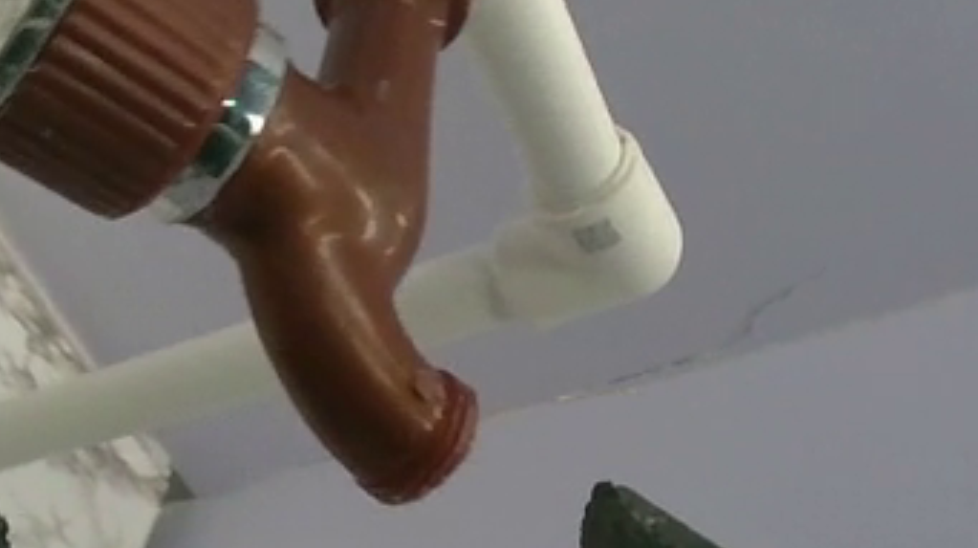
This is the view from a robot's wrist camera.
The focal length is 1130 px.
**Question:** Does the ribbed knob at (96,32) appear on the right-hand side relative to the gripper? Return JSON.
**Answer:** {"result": false}

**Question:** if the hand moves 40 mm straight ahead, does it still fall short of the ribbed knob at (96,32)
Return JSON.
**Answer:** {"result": false}

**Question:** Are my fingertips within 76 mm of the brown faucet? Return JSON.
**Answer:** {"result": true}

